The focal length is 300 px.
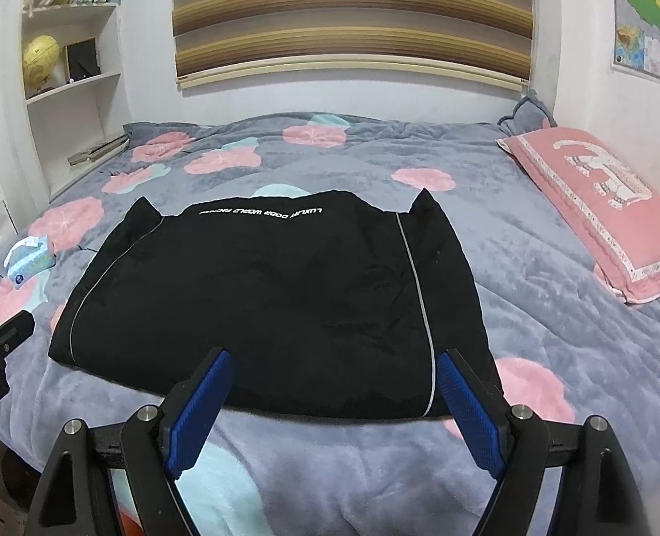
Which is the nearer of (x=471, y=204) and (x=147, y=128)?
(x=471, y=204)

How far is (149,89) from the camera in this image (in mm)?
974

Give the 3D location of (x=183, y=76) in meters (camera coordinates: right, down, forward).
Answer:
(-0.613, -0.805, 0.932)

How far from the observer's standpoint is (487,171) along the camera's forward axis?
2.379 feet

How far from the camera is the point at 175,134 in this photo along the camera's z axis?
1.051m

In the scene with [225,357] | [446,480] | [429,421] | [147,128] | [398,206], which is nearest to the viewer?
[225,357]

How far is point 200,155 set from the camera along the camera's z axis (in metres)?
0.882

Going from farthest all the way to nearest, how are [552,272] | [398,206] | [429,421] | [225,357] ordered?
[398,206]
[552,272]
[429,421]
[225,357]

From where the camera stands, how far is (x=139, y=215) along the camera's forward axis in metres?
0.452

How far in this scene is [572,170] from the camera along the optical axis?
1.789ft

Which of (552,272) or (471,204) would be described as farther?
(471,204)

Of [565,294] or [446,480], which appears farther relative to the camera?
[565,294]

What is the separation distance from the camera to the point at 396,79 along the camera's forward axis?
93.6 cm

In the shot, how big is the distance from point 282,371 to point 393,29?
3.711ft

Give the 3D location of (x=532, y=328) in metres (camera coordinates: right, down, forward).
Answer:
(0.266, 0.079, 0.316)

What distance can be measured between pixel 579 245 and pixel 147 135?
5.198 feet

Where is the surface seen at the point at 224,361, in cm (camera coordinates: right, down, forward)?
(-4.0, 3.6, 10.4)

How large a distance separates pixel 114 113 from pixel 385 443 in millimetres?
1679

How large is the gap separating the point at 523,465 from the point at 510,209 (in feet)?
2.168

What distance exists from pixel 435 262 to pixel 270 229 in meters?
0.201

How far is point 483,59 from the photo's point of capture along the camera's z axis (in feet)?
2.624

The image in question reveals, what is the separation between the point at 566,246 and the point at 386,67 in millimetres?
857

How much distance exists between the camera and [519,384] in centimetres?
25.4
